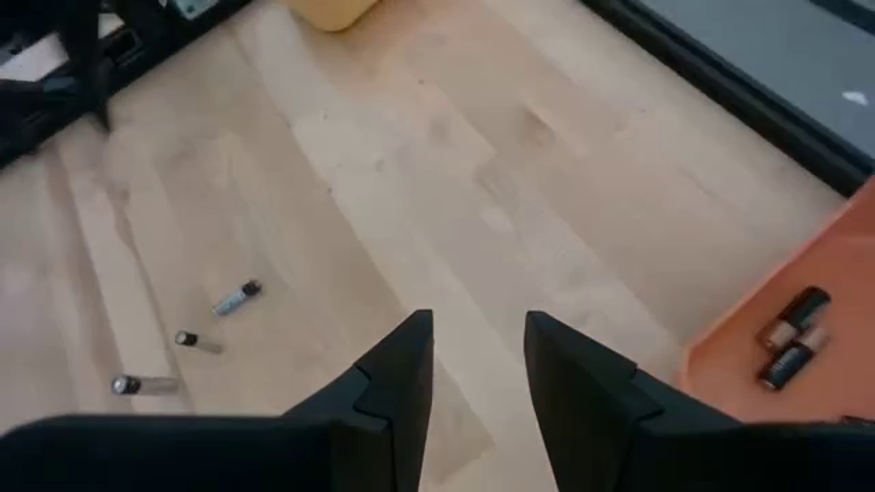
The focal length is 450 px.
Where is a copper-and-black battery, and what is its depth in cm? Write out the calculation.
Location: (800, 315)
Edges: (767, 349), (825, 291)
Size in the image = √((825 − 767)² + (349 − 291)²) = 82 px
True size ≈ 5.2 cm
Depth = focal length × true size / size in the image = 450 × 5.2 / 82 = 28.5 cm
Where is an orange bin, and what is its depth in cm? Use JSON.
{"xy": [827, 394], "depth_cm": 26.6}
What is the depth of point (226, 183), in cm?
43.4
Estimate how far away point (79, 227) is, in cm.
45.7
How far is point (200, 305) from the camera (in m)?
0.390
